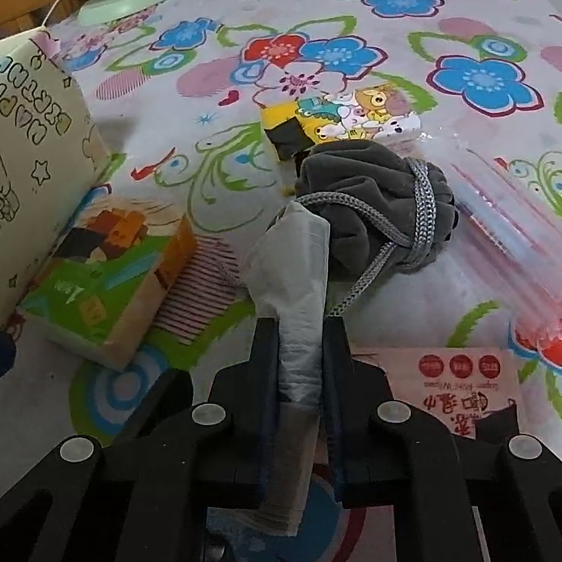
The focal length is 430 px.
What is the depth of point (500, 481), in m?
0.06
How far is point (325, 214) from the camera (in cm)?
14.2
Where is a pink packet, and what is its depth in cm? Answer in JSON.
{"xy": [444, 388], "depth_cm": 12.4}
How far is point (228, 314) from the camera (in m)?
0.17
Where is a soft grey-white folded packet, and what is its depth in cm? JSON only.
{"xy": [294, 276], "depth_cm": 11.9}
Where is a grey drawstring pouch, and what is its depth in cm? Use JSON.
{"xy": [369, 201], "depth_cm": 14.2}
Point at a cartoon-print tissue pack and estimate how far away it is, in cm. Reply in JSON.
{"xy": [340, 120], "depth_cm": 20.6}
